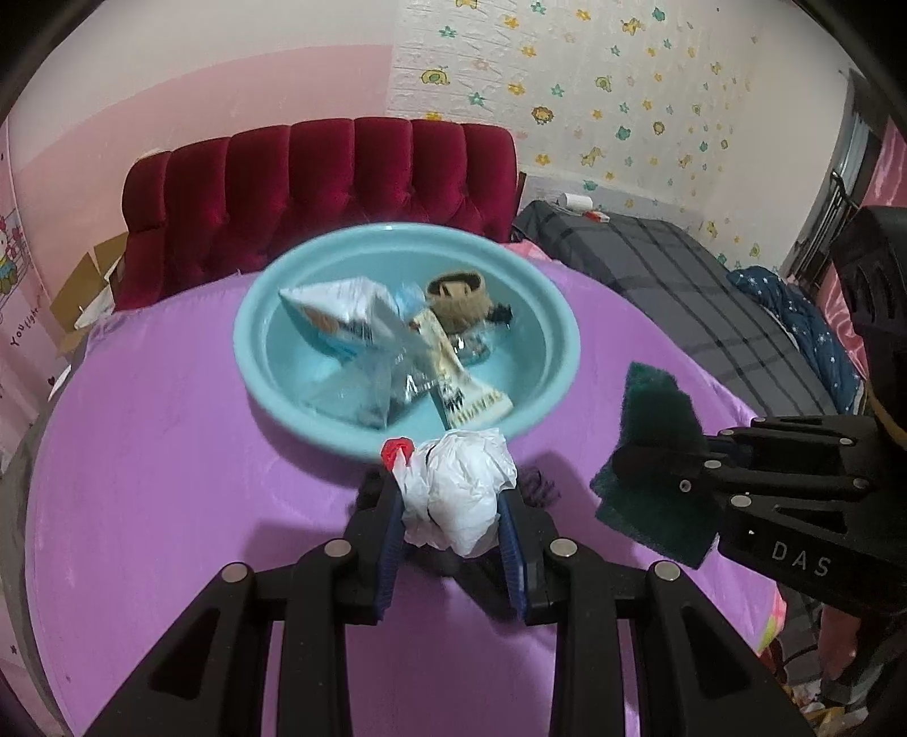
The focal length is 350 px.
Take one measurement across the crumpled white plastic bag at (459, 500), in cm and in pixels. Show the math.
True size ~ 4.1 cm
Edge pixels: (447, 432), (470, 557)
Size in pixels = sqrt((470 - 447)**2 + (557 - 432)**2) = 127 px
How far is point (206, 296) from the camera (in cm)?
35.2
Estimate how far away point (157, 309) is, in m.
0.322
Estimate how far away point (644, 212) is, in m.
1.396
